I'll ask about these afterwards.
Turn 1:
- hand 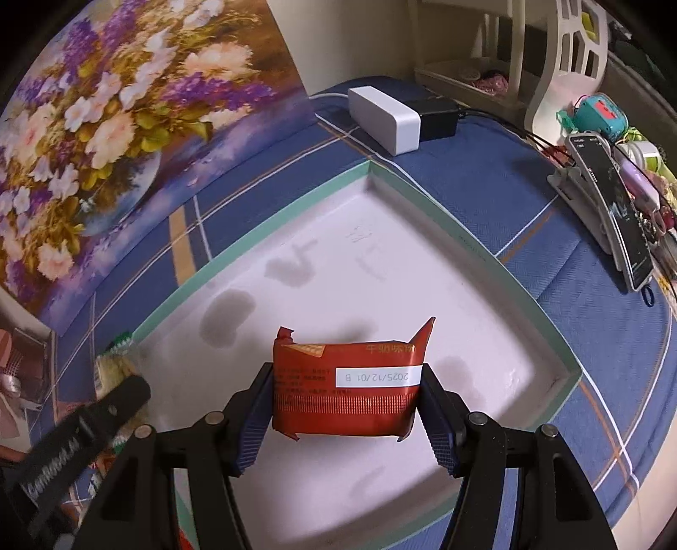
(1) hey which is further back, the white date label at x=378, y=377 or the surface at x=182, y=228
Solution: The surface at x=182, y=228 is further away.
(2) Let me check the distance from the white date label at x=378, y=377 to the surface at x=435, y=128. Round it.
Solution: Approximately 26 cm.
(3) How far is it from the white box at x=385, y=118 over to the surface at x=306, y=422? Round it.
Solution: It's about 26 cm.
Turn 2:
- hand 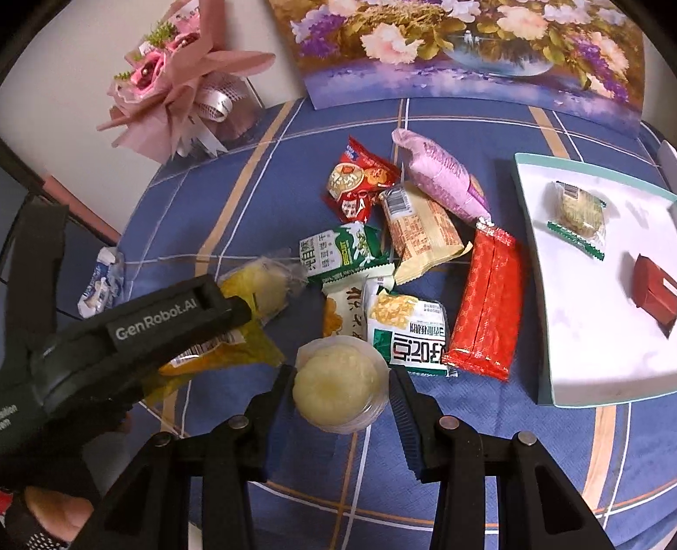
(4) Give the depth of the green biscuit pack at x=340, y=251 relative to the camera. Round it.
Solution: That's 22 cm.
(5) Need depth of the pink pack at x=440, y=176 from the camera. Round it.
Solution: Somewhere near 17 cm.
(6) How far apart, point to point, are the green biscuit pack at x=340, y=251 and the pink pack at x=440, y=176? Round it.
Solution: About 10 cm.
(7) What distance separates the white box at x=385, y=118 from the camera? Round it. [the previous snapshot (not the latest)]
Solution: I'd say 21 cm.
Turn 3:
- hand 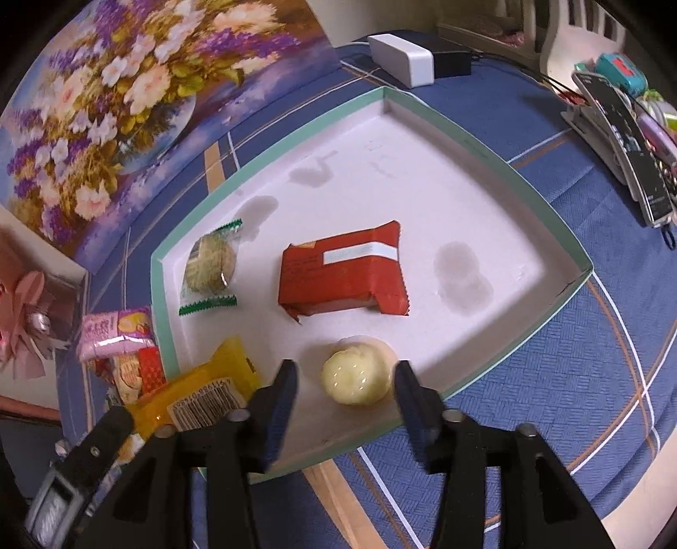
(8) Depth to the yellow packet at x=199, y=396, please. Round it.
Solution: Approximately 12 cm.
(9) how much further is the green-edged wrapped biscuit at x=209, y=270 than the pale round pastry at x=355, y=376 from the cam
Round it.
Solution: 6 cm, approximately.
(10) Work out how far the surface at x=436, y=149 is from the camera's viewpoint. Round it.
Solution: 17 cm.
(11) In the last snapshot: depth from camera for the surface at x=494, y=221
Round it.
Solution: The camera is 15 cm from the surface at x=494, y=221.
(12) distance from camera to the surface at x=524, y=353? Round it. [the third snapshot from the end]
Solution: It's roughly 14 cm from the lens.
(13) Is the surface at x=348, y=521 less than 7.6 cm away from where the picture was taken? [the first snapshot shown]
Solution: Nope
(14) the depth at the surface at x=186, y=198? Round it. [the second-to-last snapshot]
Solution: The depth is 41 cm.
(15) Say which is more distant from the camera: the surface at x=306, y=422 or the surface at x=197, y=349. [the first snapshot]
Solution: I think the surface at x=197, y=349.
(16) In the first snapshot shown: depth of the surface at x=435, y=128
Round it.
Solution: Around 22 cm.
